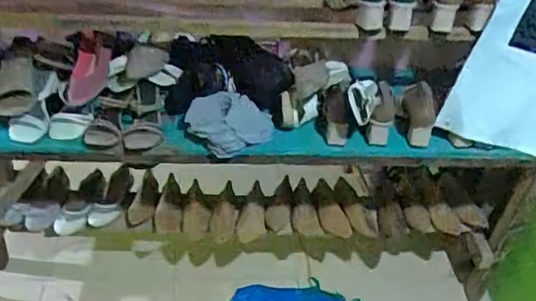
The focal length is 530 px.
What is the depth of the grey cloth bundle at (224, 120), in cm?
124.9
